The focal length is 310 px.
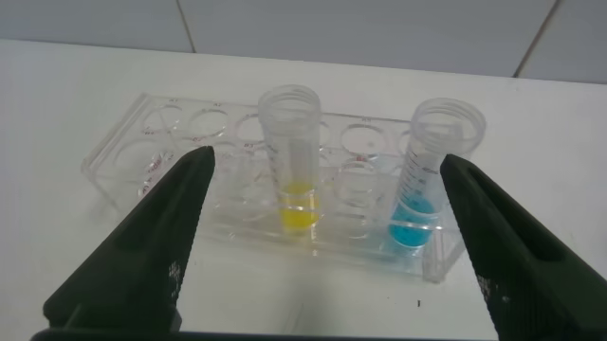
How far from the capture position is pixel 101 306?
62 mm

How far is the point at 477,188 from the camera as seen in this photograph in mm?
98

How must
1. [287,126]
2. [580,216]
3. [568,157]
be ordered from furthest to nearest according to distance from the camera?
[568,157] → [580,216] → [287,126]

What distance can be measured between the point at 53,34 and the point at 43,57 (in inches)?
1.51

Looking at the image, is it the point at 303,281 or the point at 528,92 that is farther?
the point at 528,92

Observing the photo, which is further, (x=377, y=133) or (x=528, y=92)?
(x=528, y=92)

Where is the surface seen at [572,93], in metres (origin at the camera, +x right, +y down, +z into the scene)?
(0.293, -0.087, 0.329)

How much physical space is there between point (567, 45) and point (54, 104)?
56.0cm

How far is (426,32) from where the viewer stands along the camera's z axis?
328mm

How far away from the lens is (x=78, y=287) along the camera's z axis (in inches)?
2.56

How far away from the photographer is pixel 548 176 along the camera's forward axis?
0.863ft

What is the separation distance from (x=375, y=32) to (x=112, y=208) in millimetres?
315

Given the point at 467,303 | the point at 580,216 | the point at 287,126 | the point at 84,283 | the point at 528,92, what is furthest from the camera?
the point at 528,92

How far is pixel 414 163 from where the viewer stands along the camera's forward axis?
0.15 m

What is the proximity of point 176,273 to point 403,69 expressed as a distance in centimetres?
35.4

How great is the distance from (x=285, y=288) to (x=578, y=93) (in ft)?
1.22

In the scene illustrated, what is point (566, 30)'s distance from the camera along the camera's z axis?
0.30m

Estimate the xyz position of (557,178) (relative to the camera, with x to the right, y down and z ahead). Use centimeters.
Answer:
(22.0, 0.4, 26.1)

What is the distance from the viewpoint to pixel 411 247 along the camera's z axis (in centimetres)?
20.5

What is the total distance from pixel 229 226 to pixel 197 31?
0.27 metres

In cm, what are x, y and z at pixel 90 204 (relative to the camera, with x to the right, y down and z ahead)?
(-18.1, 2.6, 26.2)

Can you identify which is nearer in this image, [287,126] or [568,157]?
[287,126]

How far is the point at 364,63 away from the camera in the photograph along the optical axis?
1.211 feet
